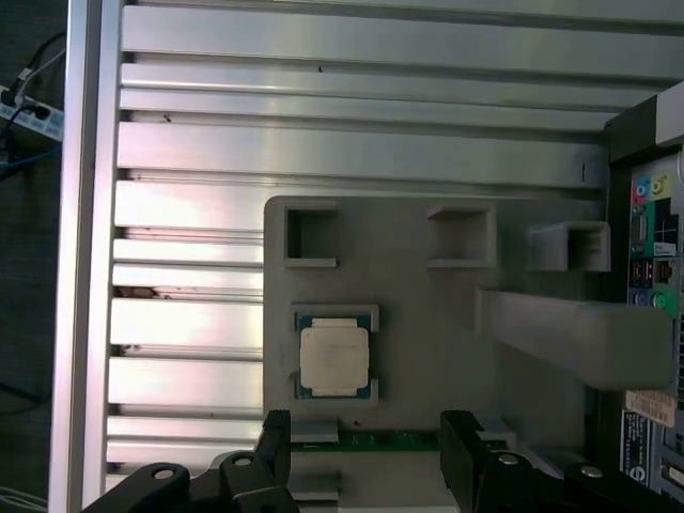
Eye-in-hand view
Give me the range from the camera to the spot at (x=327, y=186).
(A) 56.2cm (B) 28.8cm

(B) 28.8cm

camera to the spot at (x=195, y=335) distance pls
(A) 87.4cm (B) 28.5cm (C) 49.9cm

(B) 28.5cm

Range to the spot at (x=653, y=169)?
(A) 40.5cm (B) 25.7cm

(B) 25.7cm

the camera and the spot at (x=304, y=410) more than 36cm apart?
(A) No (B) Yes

(A) No

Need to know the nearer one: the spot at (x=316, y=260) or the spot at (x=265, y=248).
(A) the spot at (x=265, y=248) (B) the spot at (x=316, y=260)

(B) the spot at (x=316, y=260)

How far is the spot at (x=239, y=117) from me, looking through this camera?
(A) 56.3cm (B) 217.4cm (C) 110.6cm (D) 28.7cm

(D) 28.7cm

